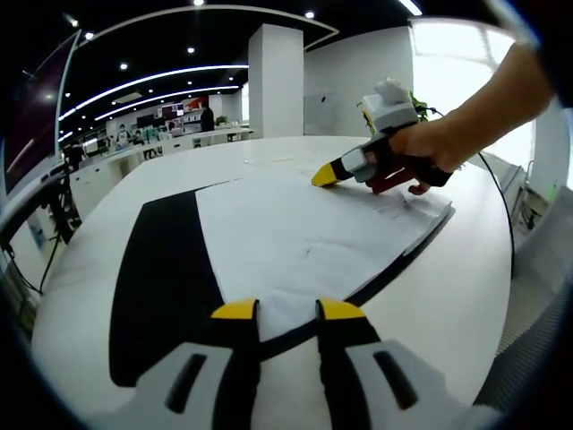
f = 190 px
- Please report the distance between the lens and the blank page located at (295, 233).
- about 194 millimeters
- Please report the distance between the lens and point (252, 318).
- about 87 millimeters
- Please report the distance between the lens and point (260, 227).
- about 206 millimeters
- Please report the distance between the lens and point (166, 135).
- about 2487 millimeters
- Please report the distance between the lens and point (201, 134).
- about 2322 millimeters
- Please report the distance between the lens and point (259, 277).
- about 143 millimeters
